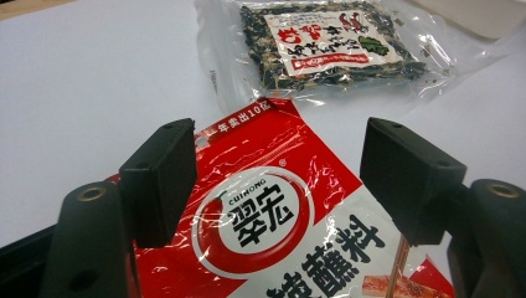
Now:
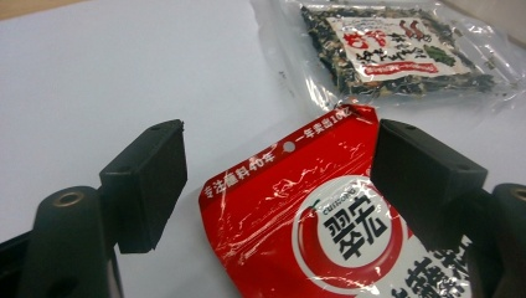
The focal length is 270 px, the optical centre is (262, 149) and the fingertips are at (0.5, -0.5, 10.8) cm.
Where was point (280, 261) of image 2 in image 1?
[179, 251]
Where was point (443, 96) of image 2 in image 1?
[371, 85]
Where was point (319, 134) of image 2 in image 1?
[234, 128]
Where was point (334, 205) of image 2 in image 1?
[241, 195]
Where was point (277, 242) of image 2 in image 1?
[179, 233]
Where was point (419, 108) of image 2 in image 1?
[349, 99]
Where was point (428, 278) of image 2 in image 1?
[326, 262]
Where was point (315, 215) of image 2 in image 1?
[220, 205]
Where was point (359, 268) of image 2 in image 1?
[254, 254]
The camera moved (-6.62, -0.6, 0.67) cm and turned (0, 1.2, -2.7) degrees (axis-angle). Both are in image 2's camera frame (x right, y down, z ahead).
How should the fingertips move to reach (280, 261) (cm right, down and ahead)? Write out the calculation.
Same point in image 1: (179, 251)
Lens distortion: small
With the camera's turn undone = (179, 251) rotated by (0, -1.2, 2.7) degrees = (168, 248)
Shift in x = 168 - 280 = -112 px
Pixels from centre = 168 - 262 = -94 px
Depth = (focal length · move right - pixels from centre · move ahead) / shift = (270 · (-6.62) - (-94) · 0.67) / (-112) = (-1787.4 - (-62.98)) / (-112) = -1724.42 / (-112) = 15.4 cm
Right of the camera = (x - centre x) · depth / focal length = (280 - 262) · 15.4 / 270 = 1.0 cm
Down from the camera = (y - centre y) · depth / focal length = (261 - 149) · 15.4 / 270 = 6.4 cm
Offset = (right, down, depth) - fingertips = (1.0, 6.4, 15.4) - (0.5, -0.5, 10.8) = (0.5, 6.9, 4.6) cm
Is that point where the fingertips would close? no
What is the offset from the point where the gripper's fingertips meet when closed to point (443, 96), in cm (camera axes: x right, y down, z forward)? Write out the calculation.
Same point in image 1: (371, 85)
Lens distortion: small
With the camera's turn undone = (371, 85) rotated by (0, -1.2, 2.7) degrees = (367, 91)
Shift in x = 367 - 443 = -76 px
Pixels from centre = 367 - 262 = 105 px
Depth = (focal length · move right - pixels from centre · move ahead) / shift = (270 · (-6.62) - 105 · 0.67) / (-76) = (-1787.4 - 70.35) / (-76) = -1857.75 / (-76) = 24.4 cm
Right of the camera ≈ 16.5 cm
Down from the camera ≈ -4.9 cm
Offset = (right, down, depth) - fingertips = (16.5, -4.9, 24.4) - (0.5, -0.5, 10.8) = (16.0, -4.4, 13.6) cm
Is that point where the fingertips would close? no
